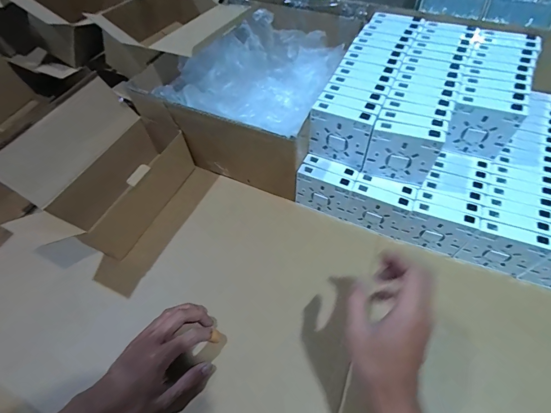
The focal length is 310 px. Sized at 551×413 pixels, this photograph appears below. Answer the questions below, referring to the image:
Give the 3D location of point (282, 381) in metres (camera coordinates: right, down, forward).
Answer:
(0.010, 0.227, 0.397)

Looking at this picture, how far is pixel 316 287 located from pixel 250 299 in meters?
0.100

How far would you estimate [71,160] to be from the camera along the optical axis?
468mm

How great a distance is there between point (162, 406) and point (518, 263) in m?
0.507

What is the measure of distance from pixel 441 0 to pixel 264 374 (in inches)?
94.84

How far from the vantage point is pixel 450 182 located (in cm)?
45.1

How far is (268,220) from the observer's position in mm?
530

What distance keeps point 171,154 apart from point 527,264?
0.556 metres

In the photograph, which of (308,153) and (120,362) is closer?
(120,362)

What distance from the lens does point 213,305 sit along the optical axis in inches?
17.72

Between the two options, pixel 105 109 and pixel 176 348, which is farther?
pixel 105 109

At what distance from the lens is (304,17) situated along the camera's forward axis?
0.606m

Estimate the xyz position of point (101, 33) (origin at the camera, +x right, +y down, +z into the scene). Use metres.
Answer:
(-0.298, -0.297, 0.526)

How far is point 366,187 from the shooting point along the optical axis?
17.77 inches

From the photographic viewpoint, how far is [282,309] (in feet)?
1.472

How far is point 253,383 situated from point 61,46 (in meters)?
0.693

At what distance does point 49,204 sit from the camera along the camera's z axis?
0.439 meters

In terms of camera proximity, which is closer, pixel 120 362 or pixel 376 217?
pixel 120 362

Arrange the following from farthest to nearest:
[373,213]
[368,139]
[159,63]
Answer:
[159,63] > [373,213] > [368,139]

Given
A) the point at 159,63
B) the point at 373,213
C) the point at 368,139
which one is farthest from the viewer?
the point at 159,63

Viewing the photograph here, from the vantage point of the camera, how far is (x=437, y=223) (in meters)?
0.432

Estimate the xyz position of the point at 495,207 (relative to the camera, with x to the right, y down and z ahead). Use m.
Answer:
(0.302, 0.002, 0.423)

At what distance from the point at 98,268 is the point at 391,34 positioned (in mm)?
602
